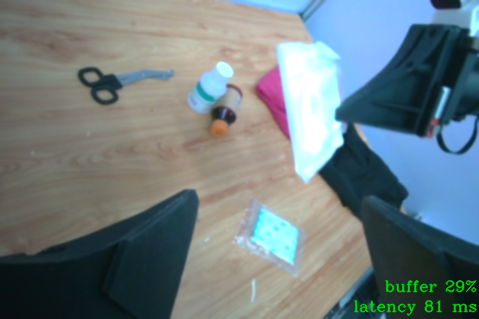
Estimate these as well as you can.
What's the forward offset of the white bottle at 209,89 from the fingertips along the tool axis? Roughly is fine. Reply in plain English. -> The remaining forward travel before the fingers are even with the white bottle at 209,89 is 12 inches.
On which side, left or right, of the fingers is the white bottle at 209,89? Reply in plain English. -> The side of the gripper that the white bottle at 209,89 is on is the left.
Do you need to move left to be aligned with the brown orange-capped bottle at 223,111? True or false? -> True
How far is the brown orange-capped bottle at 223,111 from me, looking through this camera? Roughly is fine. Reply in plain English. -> In camera coordinates, the brown orange-capped bottle at 223,111 has a depth of 20 inches.
